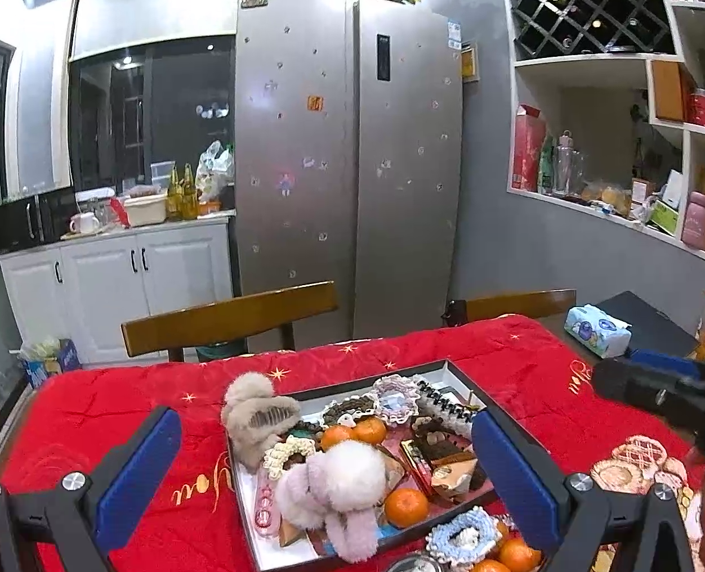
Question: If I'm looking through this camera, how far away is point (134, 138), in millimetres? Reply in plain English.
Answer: Looking through the camera, point (134, 138) is about 1533 mm away.

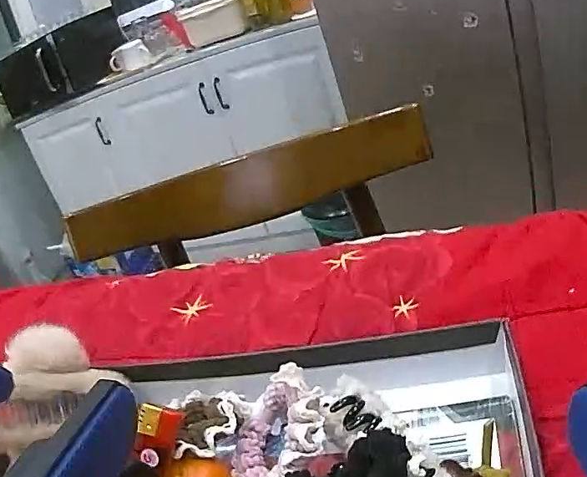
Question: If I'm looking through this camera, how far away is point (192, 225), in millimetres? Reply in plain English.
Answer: Looking through the camera, point (192, 225) is about 681 mm away.

